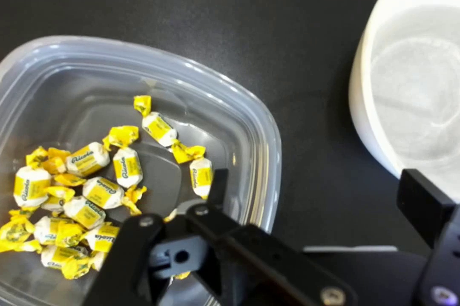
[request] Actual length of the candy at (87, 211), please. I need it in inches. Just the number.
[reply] 1.0
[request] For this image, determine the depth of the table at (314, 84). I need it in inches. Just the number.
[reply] 9.7
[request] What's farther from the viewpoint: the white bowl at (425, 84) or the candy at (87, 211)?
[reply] white bowl
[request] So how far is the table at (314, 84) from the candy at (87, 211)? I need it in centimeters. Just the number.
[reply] 18.8
